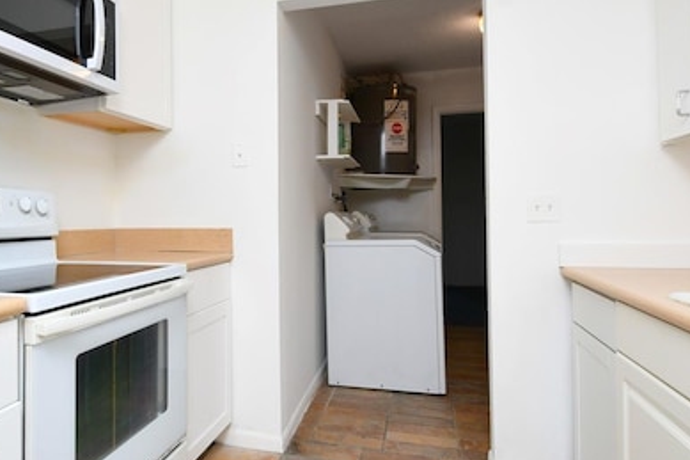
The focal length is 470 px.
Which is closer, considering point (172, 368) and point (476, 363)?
point (172, 368)

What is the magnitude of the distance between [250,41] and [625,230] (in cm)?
168

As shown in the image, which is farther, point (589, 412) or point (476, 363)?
point (476, 363)

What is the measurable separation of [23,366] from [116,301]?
0.29 meters

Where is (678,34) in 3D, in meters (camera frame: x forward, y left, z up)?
(1.72, -1.07, 0.65)

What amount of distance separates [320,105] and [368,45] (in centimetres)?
107

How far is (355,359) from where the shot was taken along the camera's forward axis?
2.91 metres

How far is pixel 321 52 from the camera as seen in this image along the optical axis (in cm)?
315

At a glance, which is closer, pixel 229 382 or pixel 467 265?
pixel 229 382

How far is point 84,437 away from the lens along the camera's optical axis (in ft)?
3.62

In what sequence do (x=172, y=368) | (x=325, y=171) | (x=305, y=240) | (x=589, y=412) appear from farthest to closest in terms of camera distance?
(x=325, y=171) → (x=305, y=240) → (x=589, y=412) → (x=172, y=368)

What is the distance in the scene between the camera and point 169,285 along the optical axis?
144 cm

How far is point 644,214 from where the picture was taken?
1.92 meters

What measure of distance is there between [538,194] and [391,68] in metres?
2.77

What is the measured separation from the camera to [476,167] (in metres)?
7.03

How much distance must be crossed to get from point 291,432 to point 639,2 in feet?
7.41

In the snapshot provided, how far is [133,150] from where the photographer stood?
213 cm

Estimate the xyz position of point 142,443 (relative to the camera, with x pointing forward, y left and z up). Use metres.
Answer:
(1.32, 0.59, -0.62)

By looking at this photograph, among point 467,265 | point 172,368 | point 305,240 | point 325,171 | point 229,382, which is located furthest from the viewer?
point 467,265

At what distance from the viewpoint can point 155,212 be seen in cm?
213

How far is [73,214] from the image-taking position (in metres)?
1.86

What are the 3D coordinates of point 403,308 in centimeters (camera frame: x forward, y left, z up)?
(288, -31, -45)

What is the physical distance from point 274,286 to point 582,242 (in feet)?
4.02
